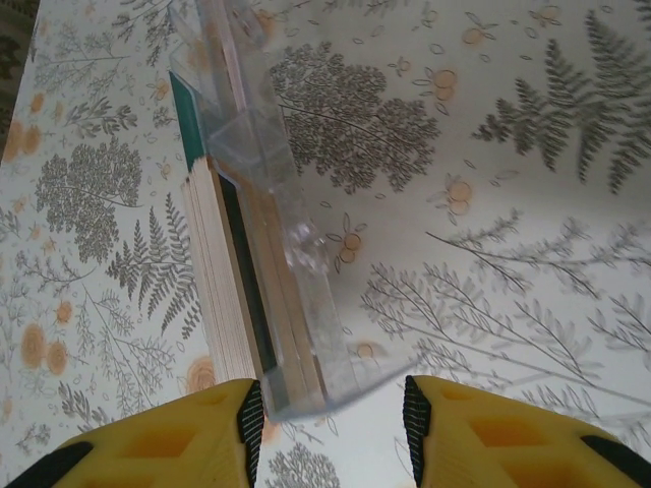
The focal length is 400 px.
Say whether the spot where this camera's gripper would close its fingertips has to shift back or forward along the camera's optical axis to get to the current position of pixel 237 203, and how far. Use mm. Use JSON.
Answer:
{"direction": "forward", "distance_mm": 49}

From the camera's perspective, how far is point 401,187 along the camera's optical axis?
0.683ft

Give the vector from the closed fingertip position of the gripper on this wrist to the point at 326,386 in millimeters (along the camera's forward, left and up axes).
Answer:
(37, 2, -12)

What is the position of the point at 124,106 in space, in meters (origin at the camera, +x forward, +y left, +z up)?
(0.329, 0.170, 0.115)

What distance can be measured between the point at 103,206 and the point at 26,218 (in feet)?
0.402

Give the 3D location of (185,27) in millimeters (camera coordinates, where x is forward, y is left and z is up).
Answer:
(303, 110, 166)

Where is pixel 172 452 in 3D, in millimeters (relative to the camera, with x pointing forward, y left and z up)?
(69, 27, -37)

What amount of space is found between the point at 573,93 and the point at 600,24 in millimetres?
31

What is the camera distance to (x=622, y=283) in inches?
6.28

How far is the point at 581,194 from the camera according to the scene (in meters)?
0.169

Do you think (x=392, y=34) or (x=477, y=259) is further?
(x=392, y=34)

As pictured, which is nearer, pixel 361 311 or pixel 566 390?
pixel 566 390

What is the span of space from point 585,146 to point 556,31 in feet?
0.187

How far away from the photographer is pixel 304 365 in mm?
131

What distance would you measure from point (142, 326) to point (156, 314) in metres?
0.017

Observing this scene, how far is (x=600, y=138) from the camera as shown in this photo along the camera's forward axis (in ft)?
0.552

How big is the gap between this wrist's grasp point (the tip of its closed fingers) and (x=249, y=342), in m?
0.039

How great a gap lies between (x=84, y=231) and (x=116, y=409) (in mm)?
150

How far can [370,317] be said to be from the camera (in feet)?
0.684

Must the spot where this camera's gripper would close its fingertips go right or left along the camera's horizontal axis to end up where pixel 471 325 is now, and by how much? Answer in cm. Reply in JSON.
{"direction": "right", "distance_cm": 6.6}

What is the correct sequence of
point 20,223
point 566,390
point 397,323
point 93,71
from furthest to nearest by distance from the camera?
1. point 20,223
2. point 93,71
3. point 397,323
4. point 566,390

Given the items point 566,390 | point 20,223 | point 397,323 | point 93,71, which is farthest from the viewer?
point 20,223

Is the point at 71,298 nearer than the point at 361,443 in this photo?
No

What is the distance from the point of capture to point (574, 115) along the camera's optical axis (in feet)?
0.570

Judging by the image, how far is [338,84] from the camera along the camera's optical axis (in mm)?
233

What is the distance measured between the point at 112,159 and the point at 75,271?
10.2 cm

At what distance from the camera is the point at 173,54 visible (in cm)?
30.6
